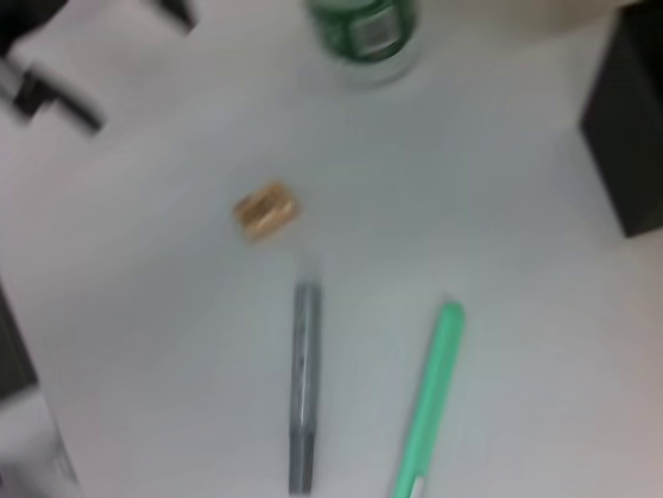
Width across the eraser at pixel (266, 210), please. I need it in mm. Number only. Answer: 24
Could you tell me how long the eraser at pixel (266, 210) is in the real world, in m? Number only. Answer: 0.034
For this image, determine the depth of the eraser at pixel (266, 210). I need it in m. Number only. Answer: 0.399
